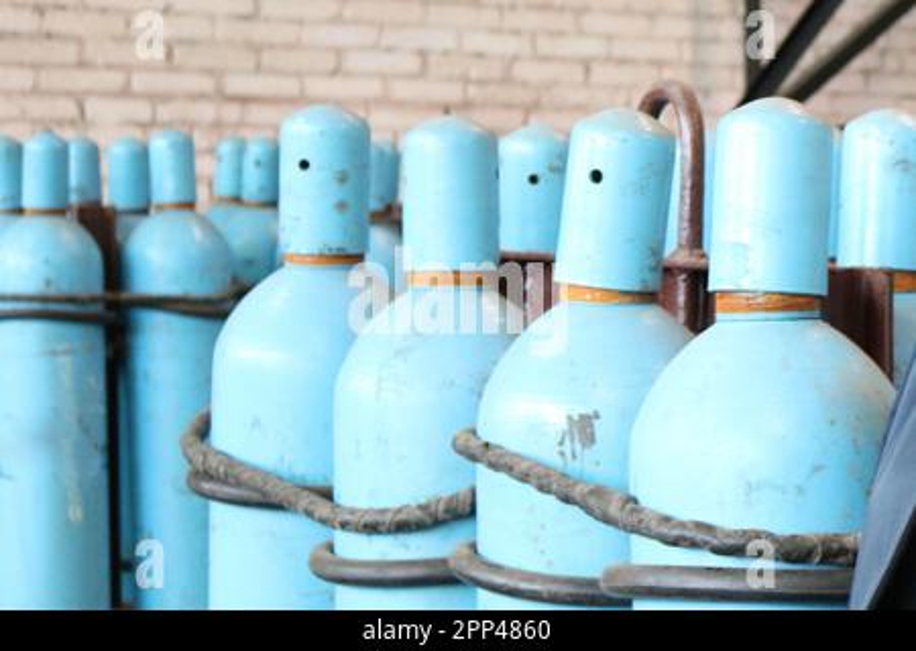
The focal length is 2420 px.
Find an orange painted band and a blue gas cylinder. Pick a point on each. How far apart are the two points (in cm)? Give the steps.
Orange painted band: pixel (764, 304), depth ≈ 212.5 cm
Blue gas cylinder: pixel (762, 361), depth ≈ 207.7 cm
Difference across the image ≈ 5.0 cm
Depth difference = 212.5 - 207.7 = 4.8 cm
Total distance = sqrt(difference across the image^2 + depth difference^2) = sqrt(5.0^2 + 4.8^2) = 6.9 cm
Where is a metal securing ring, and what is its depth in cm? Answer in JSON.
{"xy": [725, 584], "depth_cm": 203.3}
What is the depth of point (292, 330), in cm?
278.8
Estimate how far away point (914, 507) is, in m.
1.857
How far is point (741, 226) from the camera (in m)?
2.116
